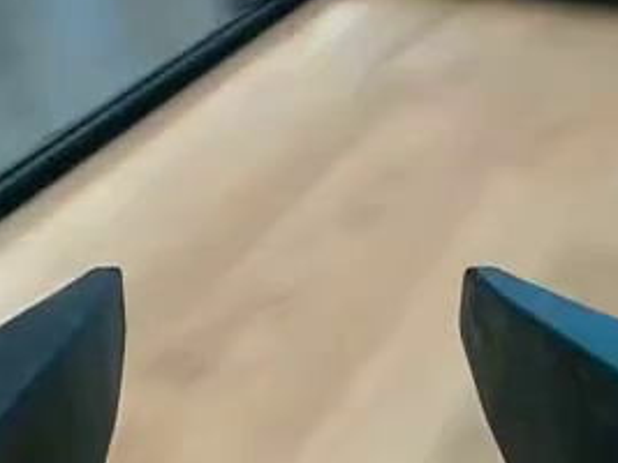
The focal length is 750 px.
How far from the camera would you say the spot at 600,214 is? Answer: 0.428 meters.
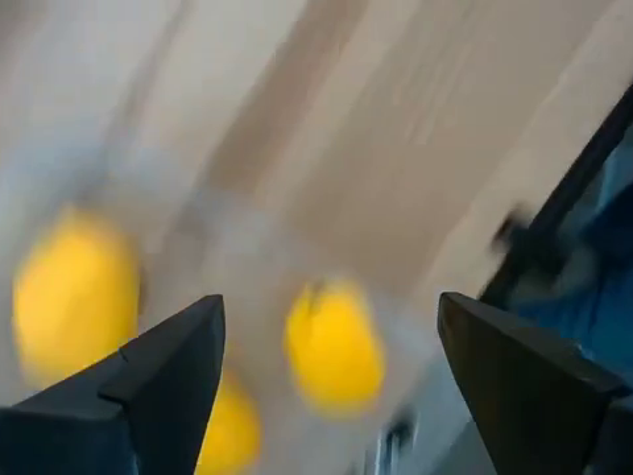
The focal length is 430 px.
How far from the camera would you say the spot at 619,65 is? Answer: 0.260 meters.
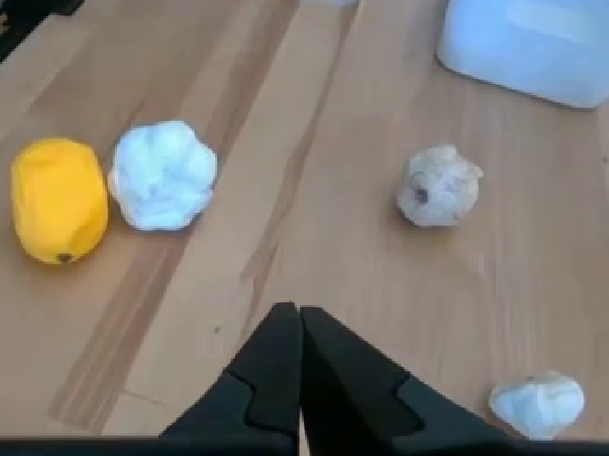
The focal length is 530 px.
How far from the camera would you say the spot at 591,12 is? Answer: 0.343 meters.
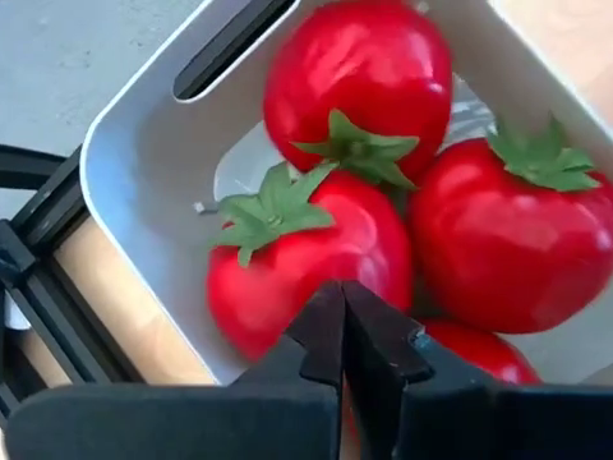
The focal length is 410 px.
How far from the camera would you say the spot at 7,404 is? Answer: 0.217 meters.
